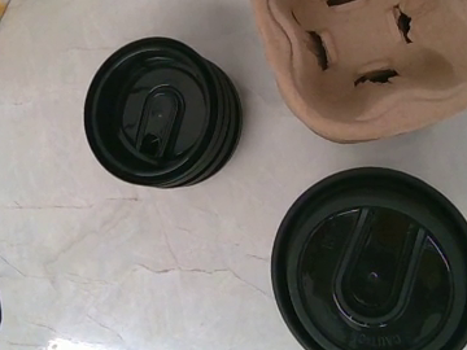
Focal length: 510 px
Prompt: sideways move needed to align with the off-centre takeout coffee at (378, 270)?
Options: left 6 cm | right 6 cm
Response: right 6 cm

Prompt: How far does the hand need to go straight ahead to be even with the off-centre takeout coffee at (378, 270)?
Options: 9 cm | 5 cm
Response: 9 cm

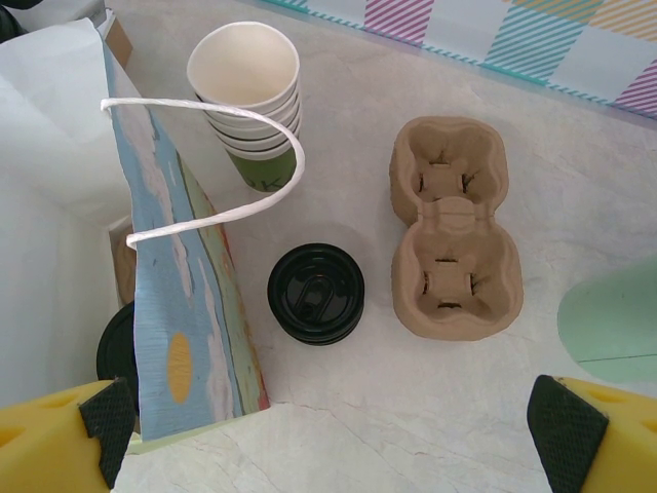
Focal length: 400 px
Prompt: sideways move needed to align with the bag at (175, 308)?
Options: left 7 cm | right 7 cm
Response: left 7 cm

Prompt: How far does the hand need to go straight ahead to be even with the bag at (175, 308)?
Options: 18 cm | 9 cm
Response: 9 cm

